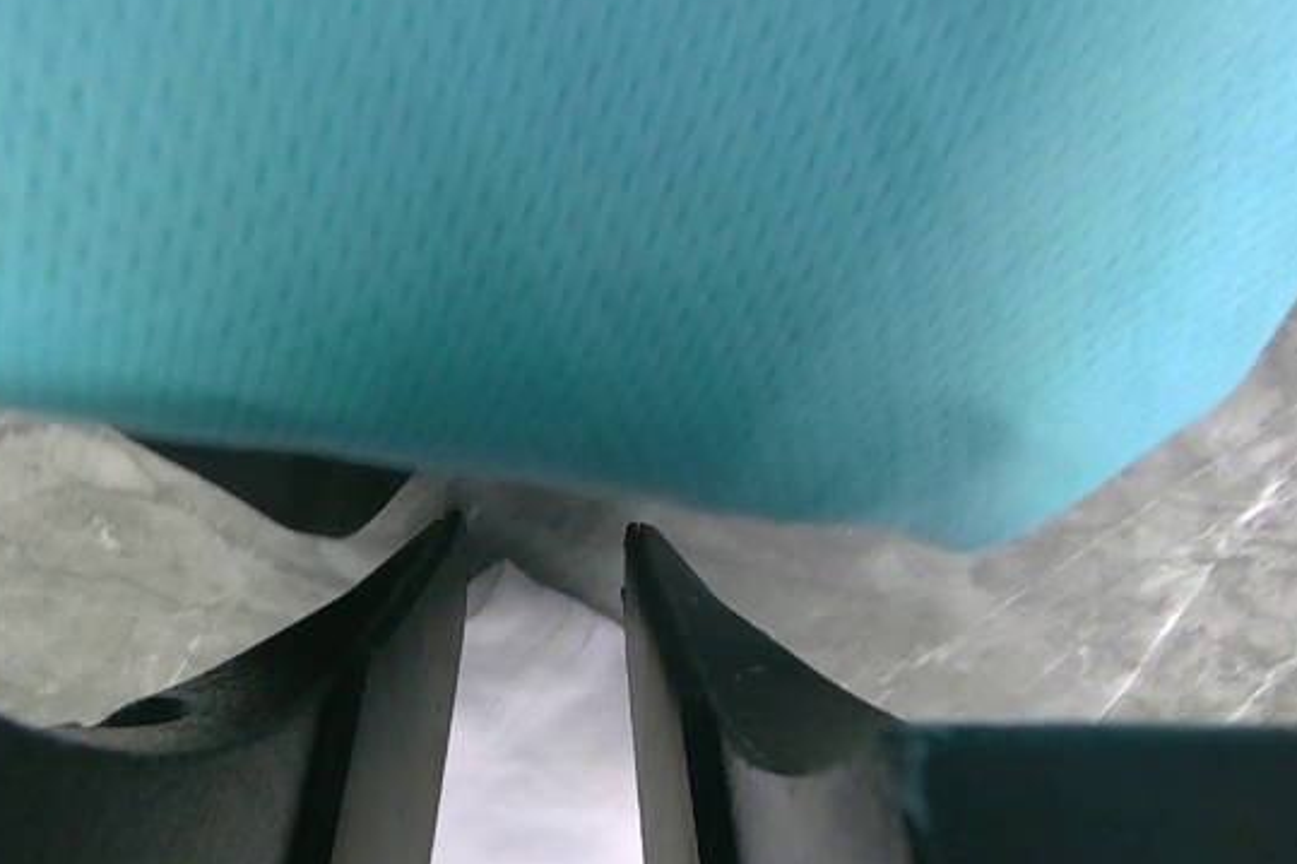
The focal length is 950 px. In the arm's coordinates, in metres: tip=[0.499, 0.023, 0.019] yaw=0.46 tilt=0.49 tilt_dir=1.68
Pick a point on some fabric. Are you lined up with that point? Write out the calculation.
Fabric: at (874, 184)
Going straight down, the gripper lands at: (537, 525)
Gap right in the image ≈ 0.009 m
Gap up in the image ≈ 0.069 m
Image right, in the arm's axes = (cos(yaw), sin(yaw)) = (cos(0.46), sin(0.46)) = (0.896, 0.444)
Image up, in the arm's axes = (-sin(yaw), cos(yaw)) = (-0.444, 0.896)
Move = gap right · image right + gap up · image up = 0.009 · (0.896, 0.444) + 0.069 · (-0.444, 0.896) = (-0.023, 0.066) m
Goal = tip + move = (0.499, 0.023) + (-0.023, 0.066) = (0.476, 0.089) m
Distance to move = √((-0.023)² + 0.066²) = 0.070 m
Lined up (within 0.02 m)? 0.070 ≥ 0.02, so no
